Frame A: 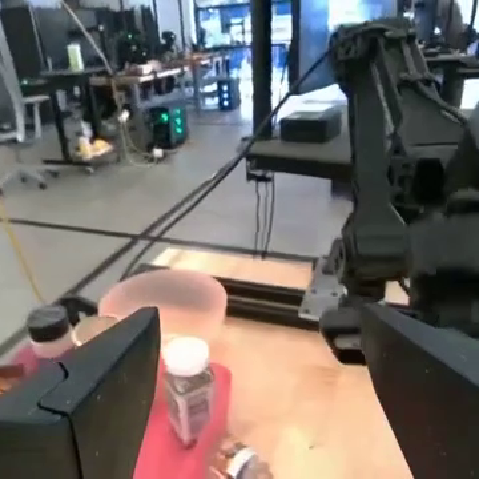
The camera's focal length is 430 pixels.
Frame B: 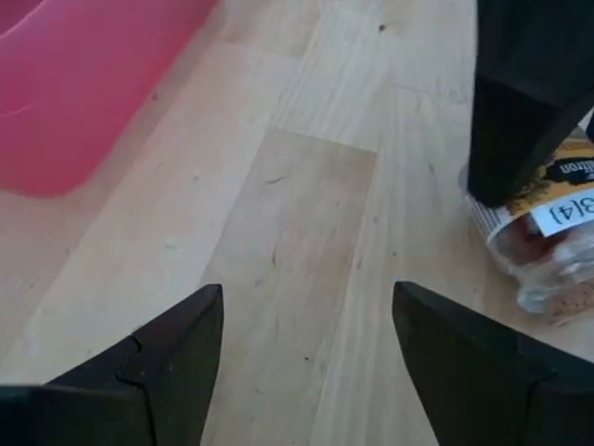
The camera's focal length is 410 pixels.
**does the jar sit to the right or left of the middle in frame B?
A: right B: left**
A

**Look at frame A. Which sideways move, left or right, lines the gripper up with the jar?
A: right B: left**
B

